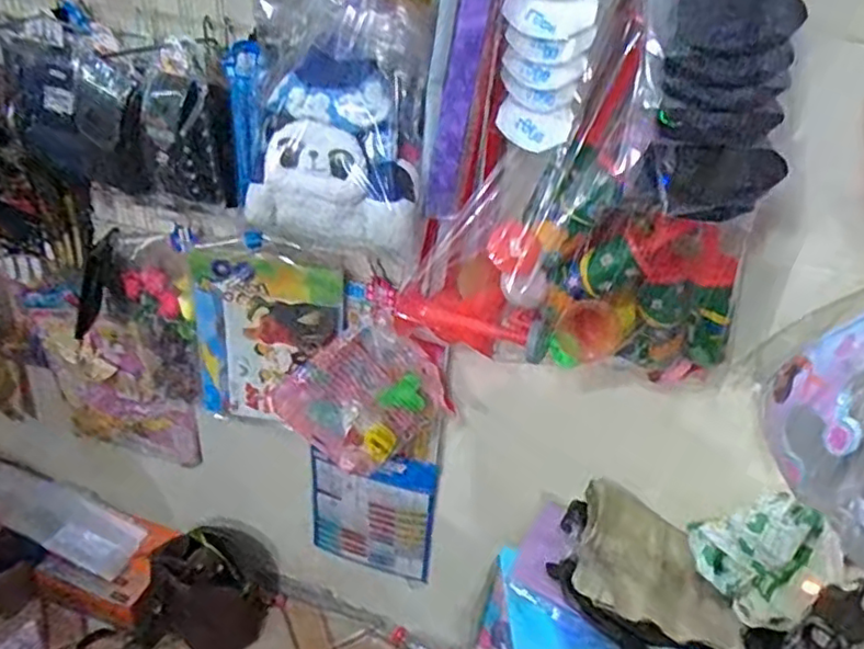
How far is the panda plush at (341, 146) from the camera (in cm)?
78.4
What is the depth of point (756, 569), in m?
0.91
